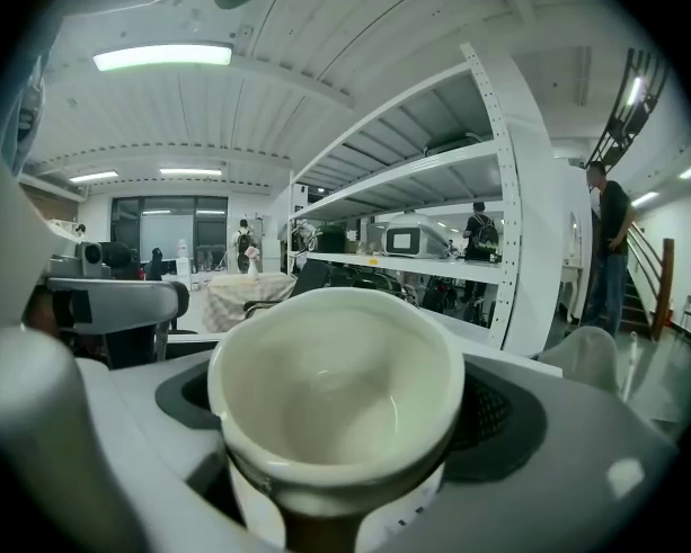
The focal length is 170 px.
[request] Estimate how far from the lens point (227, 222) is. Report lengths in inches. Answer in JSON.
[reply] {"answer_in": 151.6}
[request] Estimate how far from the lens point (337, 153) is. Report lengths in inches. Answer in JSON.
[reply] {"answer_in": 45.5}
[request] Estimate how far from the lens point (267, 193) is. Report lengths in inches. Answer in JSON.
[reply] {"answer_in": 165.7}
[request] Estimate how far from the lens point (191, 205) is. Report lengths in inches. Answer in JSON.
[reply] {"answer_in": 133.0}
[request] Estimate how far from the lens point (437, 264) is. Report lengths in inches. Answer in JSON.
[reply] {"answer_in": 22.9}
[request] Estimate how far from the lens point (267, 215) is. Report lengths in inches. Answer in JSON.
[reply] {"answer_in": 168.5}
